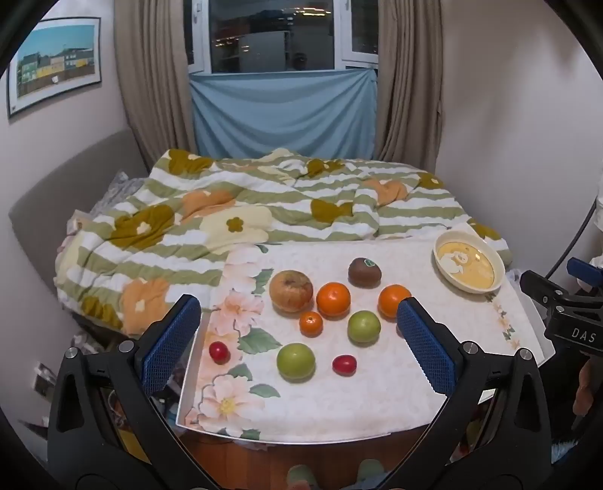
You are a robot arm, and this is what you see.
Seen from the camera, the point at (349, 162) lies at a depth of 1.35 m.
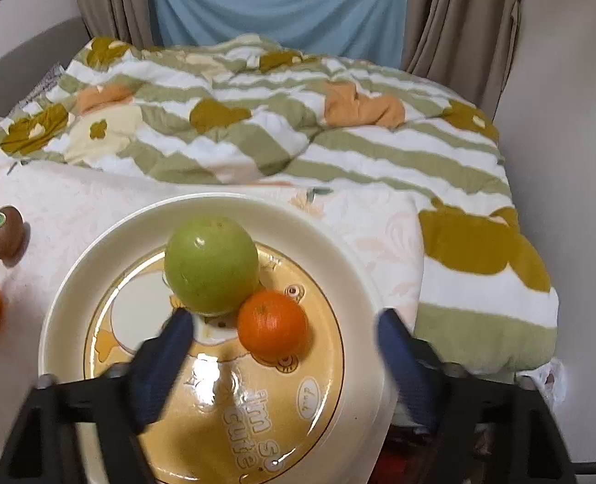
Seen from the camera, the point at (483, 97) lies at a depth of 0.84 m.
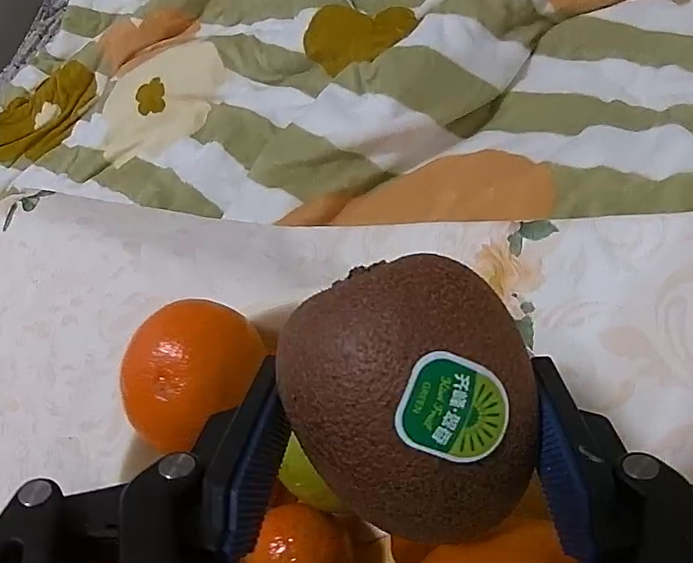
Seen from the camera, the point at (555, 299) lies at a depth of 0.18 m.
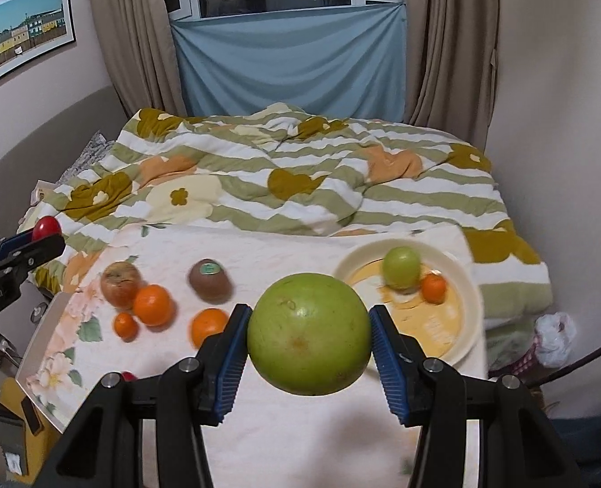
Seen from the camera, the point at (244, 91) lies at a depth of 1.42 m.
